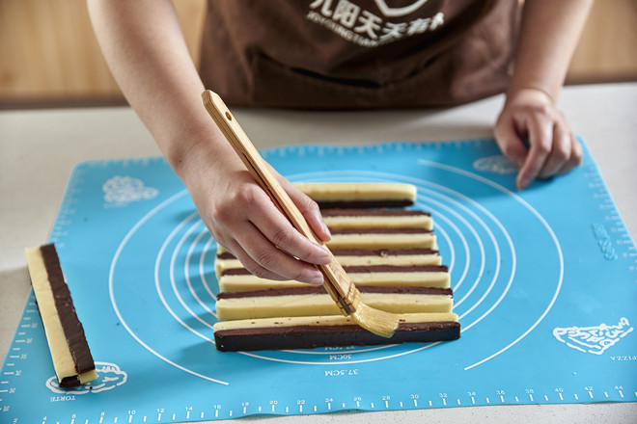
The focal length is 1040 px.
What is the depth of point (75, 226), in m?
0.945
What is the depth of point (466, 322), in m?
0.825
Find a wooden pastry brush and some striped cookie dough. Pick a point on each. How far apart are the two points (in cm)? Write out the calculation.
Wooden pastry brush: at (298, 221), depth ≈ 76.5 cm
Striped cookie dough: at (329, 332), depth ≈ 80.4 cm
Offset across the image ≈ 9.0 cm
Depth offset = 80.4 - 76.5 = 3.9 cm
Distance = sqrt(offset across the image^2 + depth offset^2) = sqrt(9.0^2 + 3.9^2) = 9.8 cm
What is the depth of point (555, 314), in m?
0.825
